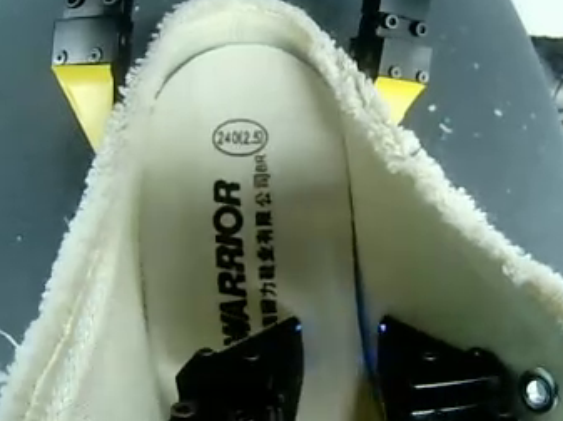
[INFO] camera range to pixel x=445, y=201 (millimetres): 79
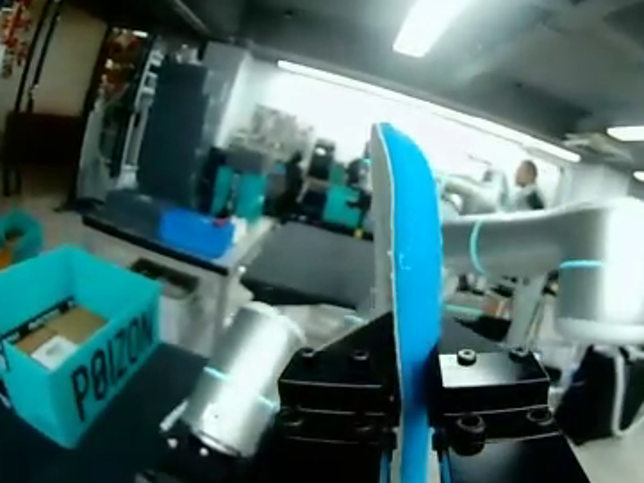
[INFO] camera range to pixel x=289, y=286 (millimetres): 1455
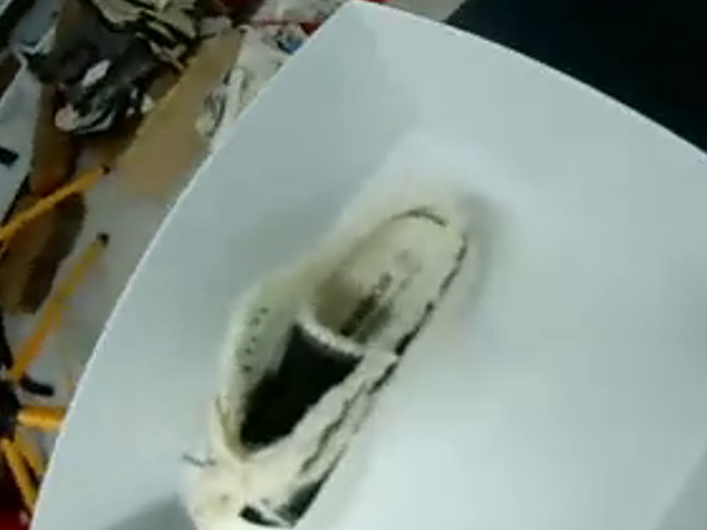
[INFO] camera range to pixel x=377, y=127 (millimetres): 358
